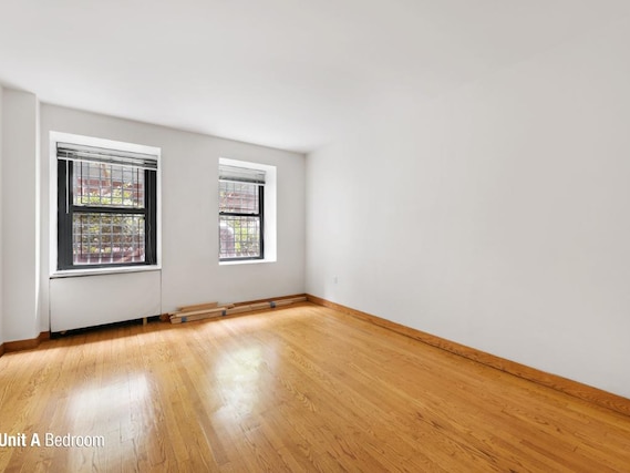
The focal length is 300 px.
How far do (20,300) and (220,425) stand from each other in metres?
2.48

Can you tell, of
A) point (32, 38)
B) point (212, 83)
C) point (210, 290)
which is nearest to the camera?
point (32, 38)

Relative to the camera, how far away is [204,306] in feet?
12.7

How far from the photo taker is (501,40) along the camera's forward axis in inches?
83.2

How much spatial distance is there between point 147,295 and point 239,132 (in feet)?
7.66

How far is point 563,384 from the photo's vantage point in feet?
7.14

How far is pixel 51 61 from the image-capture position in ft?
7.30

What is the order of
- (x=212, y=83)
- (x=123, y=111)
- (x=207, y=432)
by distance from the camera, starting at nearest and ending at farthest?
1. (x=207, y=432)
2. (x=212, y=83)
3. (x=123, y=111)

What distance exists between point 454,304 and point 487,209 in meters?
0.92

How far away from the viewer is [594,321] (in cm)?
207

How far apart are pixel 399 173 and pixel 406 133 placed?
0.43m

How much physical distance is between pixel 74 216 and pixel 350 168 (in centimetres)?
341

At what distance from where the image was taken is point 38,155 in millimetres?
2850

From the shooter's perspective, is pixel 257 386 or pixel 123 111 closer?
pixel 257 386

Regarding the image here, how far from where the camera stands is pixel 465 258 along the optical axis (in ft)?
9.13

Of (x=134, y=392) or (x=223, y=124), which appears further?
(x=223, y=124)

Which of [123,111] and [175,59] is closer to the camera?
[175,59]

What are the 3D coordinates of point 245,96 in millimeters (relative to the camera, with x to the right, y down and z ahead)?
(-683, -1355, 2851)

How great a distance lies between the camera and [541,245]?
2.30m

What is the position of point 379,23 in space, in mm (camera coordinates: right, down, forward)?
(412, -1379, 1935)

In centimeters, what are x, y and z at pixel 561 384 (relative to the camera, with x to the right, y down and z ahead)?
(176, 106, 218)

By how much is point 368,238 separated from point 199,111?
244cm

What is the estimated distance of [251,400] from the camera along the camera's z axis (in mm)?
1946
